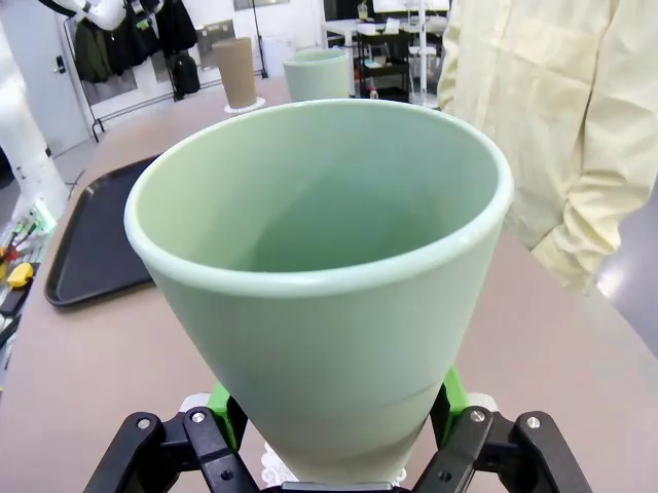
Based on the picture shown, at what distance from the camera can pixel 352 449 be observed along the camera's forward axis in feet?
0.320

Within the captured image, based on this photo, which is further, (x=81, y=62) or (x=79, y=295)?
(x=81, y=62)

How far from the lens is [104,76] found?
2.851 metres

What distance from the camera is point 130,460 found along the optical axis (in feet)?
0.256

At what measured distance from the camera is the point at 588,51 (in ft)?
1.201

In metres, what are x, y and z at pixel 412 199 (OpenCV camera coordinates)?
(0.025, -0.018, 0.113)

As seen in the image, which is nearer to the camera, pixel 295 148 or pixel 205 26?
pixel 295 148

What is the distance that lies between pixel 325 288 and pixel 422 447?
22.0cm

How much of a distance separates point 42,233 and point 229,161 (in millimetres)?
909

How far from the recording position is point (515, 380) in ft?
0.818

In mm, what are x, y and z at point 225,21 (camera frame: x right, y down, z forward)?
(-1086, -2423, 3204)

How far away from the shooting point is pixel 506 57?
484mm

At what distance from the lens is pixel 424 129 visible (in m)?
0.100

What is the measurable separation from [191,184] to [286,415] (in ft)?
0.216

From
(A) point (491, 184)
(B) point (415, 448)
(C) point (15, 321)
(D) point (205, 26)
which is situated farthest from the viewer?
(D) point (205, 26)

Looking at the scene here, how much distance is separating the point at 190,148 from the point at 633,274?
185.4 centimetres

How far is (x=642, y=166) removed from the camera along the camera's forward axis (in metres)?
0.383
